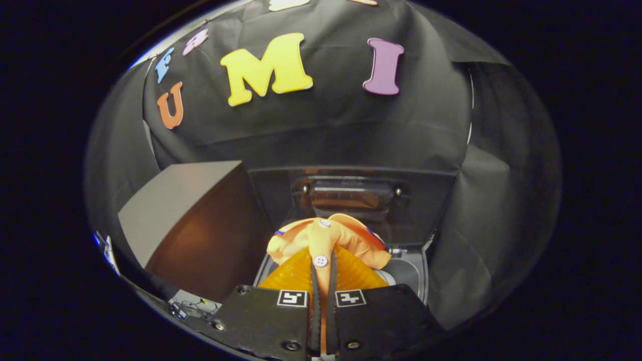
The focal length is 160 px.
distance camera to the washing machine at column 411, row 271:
27 cm
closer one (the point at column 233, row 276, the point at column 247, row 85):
The point at column 233, row 276
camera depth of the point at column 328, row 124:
58 cm
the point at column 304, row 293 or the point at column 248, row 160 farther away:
The point at column 248, row 160
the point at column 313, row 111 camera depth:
54 cm
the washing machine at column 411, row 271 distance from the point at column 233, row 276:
39 cm
